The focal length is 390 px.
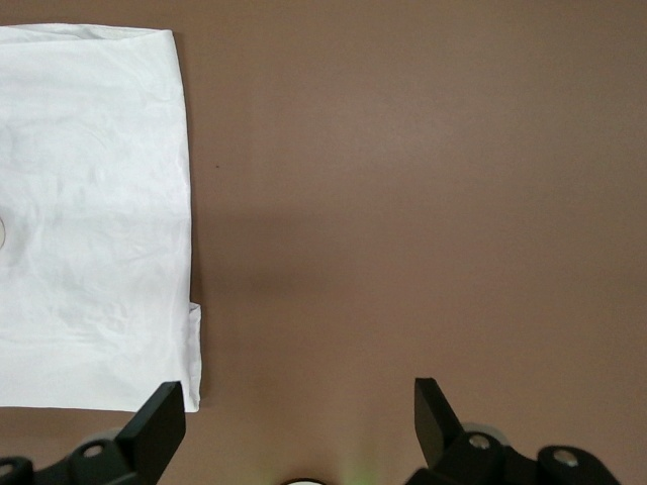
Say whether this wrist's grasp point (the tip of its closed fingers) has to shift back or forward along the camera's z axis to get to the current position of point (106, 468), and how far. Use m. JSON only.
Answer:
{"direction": "back", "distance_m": 0.068}

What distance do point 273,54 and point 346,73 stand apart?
4.26 inches

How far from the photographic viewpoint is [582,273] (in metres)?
0.616

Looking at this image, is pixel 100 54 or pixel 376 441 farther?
pixel 376 441

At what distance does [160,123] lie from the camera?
576 millimetres

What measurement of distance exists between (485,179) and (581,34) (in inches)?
9.33

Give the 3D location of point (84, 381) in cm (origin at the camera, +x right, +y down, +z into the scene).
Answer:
(-39.5, 22.5, 63.4)

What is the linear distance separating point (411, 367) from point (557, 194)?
14.00 inches

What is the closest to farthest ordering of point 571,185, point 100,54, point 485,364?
point 100,54, point 571,185, point 485,364

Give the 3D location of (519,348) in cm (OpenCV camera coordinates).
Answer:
(31.8, 17.1, 64.0)

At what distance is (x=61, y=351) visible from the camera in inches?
24.63

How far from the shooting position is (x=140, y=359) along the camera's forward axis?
631mm

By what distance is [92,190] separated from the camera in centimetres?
59.3

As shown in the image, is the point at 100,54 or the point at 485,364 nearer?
the point at 100,54

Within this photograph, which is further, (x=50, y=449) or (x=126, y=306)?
(x=50, y=449)

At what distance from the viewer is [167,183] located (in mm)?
592

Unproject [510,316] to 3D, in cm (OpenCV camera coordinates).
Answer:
(29.8, 11.8, 63.0)

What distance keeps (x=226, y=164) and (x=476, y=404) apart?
57.0 cm

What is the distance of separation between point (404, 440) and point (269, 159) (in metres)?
0.526

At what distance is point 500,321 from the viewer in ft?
2.073

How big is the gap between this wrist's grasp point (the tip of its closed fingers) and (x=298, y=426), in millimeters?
571

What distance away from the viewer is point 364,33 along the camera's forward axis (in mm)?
554

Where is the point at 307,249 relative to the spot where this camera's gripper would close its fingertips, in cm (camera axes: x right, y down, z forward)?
(-1.8, -5.2, 44.9)

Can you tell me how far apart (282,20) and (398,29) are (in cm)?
16.6

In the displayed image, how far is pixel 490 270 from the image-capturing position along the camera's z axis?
0.616 m

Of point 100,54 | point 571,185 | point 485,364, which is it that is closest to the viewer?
point 100,54

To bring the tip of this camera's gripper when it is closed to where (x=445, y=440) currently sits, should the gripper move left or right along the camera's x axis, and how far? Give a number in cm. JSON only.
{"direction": "right", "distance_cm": 4.5}
